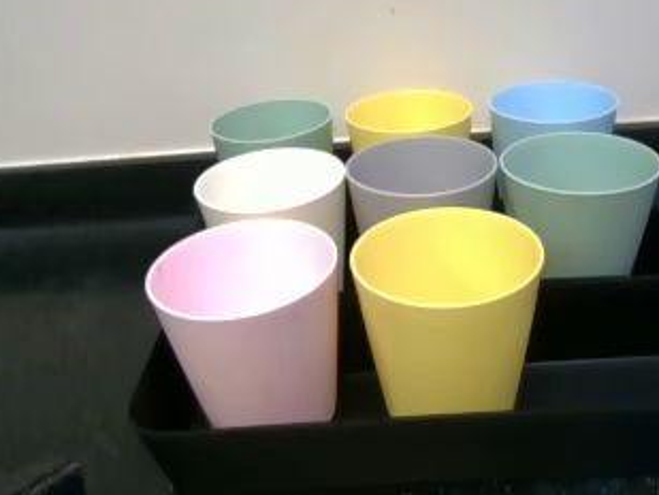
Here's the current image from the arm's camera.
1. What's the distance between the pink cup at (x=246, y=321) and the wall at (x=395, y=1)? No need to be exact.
About 11 inches.
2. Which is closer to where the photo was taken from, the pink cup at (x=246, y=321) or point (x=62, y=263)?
The pink cup at (x=246, y=321).
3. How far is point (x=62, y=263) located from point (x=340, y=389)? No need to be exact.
About 10 inches.
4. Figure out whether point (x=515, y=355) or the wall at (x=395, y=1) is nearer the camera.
Point (x=515, y=355).
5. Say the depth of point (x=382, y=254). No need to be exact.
About 11 inches.
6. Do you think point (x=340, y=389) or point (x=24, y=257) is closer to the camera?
Point (x=340, y=389).
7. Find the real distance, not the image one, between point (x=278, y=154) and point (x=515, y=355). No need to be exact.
About 7 inches.
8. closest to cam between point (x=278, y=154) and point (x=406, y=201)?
Point (x=406, y=201).
